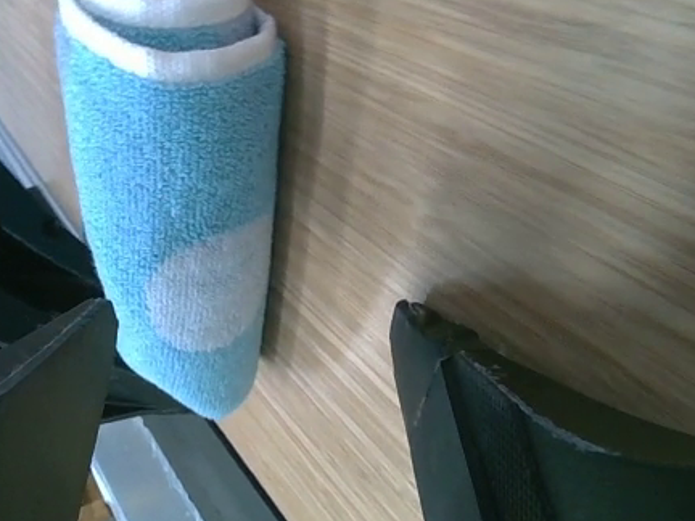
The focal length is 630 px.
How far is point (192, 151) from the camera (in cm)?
15.0
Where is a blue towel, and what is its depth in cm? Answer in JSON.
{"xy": [171, 58], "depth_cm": 13.7}
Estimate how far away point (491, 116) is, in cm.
11.2
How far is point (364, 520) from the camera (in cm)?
20.9
